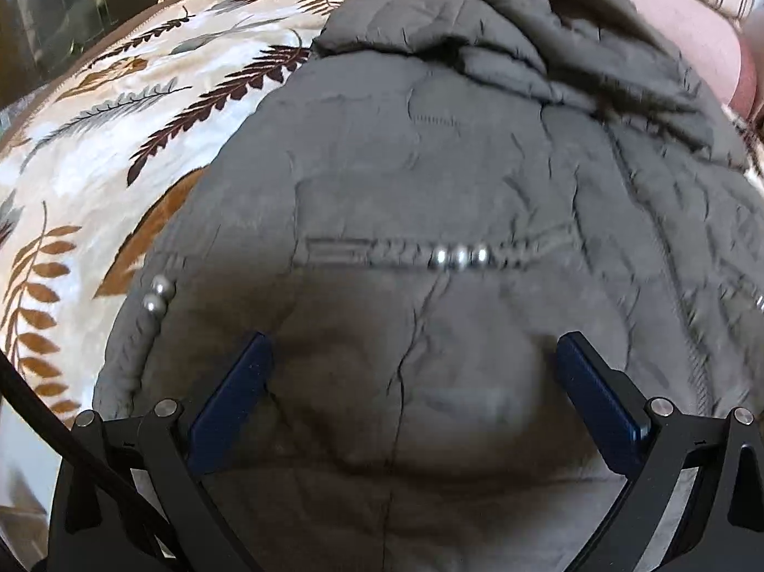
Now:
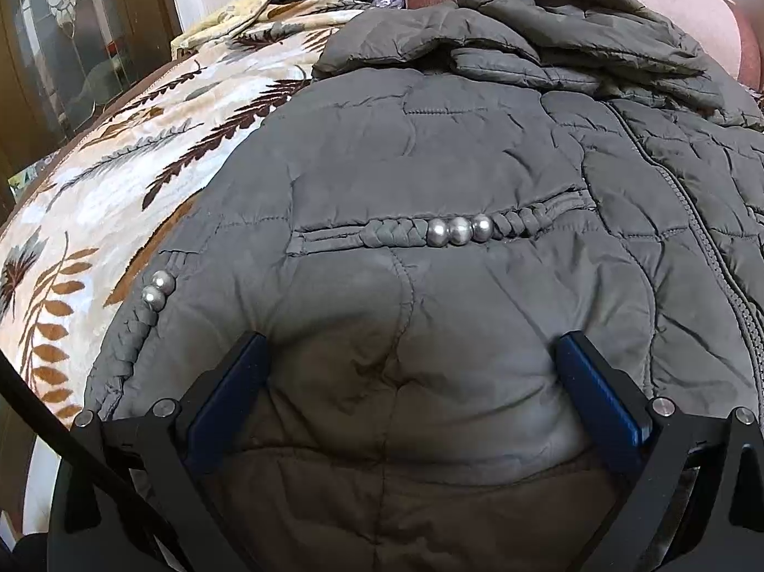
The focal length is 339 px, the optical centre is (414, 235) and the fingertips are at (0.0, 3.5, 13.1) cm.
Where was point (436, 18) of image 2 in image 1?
[448, 10]
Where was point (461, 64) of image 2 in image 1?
[469, 66]
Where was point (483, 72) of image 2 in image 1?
[489, 78]
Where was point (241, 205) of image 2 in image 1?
[243, 207]
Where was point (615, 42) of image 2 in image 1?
[625, 74]
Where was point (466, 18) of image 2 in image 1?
[480, 17]
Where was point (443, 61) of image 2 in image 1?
[448, 54]
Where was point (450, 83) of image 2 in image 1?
[455, 85]
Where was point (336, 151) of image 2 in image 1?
[341, 154]
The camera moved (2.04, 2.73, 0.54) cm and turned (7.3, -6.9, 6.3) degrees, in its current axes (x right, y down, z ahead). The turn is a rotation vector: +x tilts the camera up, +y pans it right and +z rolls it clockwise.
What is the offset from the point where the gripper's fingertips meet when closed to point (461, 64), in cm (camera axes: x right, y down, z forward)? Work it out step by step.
In image 1: (469, 66)
Lens distortion: large, but it mostly cancels out here
With the camera's turn undone = (469, 66) rotated by (-7.3, 6.9, -6.3) degrees = (491, 107)
Shift in y = 107 - 64 = 43 px
Pixels from centre = 107 - 235 = -128 px
Depth = (focal length · move down - pixels from centre · move ahead) / shift = (339 · 2.73 - (-128) · 0.54) / 43 = (925.47 - (-69.12)) / 43 = 994.59 / 43 = 23.1 cm
Right of the camera ≈ 3.5 cm
Down from the camera ≈ -13.0 cm
Offset = (right, down, depth) - fingertips = (3.5, -13.0, 23.1) - (0.0, 3.5, 13.1) = (3.5, -16.5, 10.0) cm
Would closing now pinch that exact spot? no
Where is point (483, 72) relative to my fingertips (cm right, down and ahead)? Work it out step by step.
In image 1: (489, 78)
Lens distortion: large, but it mostly cancels out here
With the camera's turn undone = (489, 78) rotated by (-7.3, 6.9, -6.3) degrees = (513, 115)
Shift in y = 115 - 72 = 43 px
Pixels from centre = 115 - 235 = -120 px
Depth = (focal length · move down - pixels from centre · move ahead) / shift = (339 · 2.73 - (-120) · 0.54) / 43 = (925.47 - (-64.8)) / 43 = 990.27 / 43 = 23.0 cm
Right of the camera ≈ 5.1 cm
Down from the camera ≈ -12.3 cm
Offset = (right, down, depth) - fingertips = (5.1, -12.3, 23.0) - (0.0, 3.5, 13.1) = (5.1, -15.8, 9.9) cm
Would closing now pinch that exact spot? no
